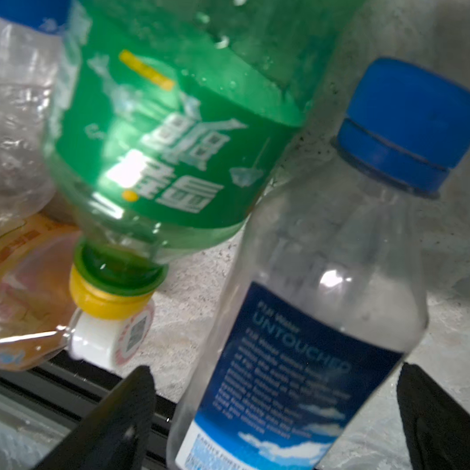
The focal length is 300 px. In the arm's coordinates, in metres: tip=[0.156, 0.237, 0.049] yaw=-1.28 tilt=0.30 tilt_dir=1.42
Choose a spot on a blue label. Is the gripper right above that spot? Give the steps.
Blue label: at (297, 375)
Where the gripper would land: (271, 382)
Gap right in the image ≈ 0.009 m
Gap up in the image ≈ 0.017 m
Image right, in the arm's axes = (cos(yaw), sin(yaw)) = (cos(-1.28), sin(-1.28)) = (0.287, -0.958)
Image up, in the arm's axes = (-sin(yaw), cos(yaw)) = (0.958, 0.287)
Move = gap right · image right + gap up · image up = 0.009 · (0.287, -0.958) + 0.017 · (0.958, 0.287) = (0.019, -0.004) m
Goal = tip + move = (0.156, 0.237) + (0.019, -0.004) = (0.175, 0.233) m
Length of the move = √(0.019² + (-0.004)²) = 0.019 m
Lined up (within 0.02 m)? 0.019 < 0.02, so yes
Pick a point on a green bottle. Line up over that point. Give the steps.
Green bottle: at (202, 33)
Where the gripper would land: (271, 382)
Gap right in the image ≈ -0.010 m
Gap up in the image ≈ 0.090 m
Image right, in the arm's axes = (cos(yaw), sin(yaw)) = (cos(-1.28), sin(-1.28)) = (0.287, -0.958)
Image up, in the arm's axes = (-sin(yaw), cos(yaw)) = (0.958, 0.287)
Move = gap right · image right + gap up · image up = -0.010 · (0.287, -0.958) + 0.090 · (0.958, 0.287) = (0.083, 0.035) m
Goal = tip + move = (0.156, 0.237) + (0.083, 0.035) = (0.239, 0.272) m
Length of the move = √(0.083² + 0.035²) = 0.090 m
Already lined up (within 0.02 m)? 0.090 ≥ 0.02, so no
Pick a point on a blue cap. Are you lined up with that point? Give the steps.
Blue cap: at (415, 118)
Where the gripper would land: (271, 382)
Gap right in the image ≈ 0.031 m
Gap up in the image ≈ 0.075 m
Image right, in the arm's axes = (cos(yaw), sin(yaw)) = (cos(-1.28), sin(-1.28)) = (0.287, -0.958)
Image up, in the arm's axes = (-sin(yaw), cos(yaw)) = (0.958, 0.287)
Move = gap right · image right + gap up · image up = 0.031 · (0.287, -0.958) + 0.075 · (0.958, 0.287) = (0.081, -0.008) m
Goal = tip + move = (0.156, 0.237) + (0.081, -0.008) = (0.237, 0.229) m
Length of the move = √(0.081² + (-0.008)²) = 0.081 m
Lined up (within 0.02 m)? 0.081 ≥ 0.02, so no
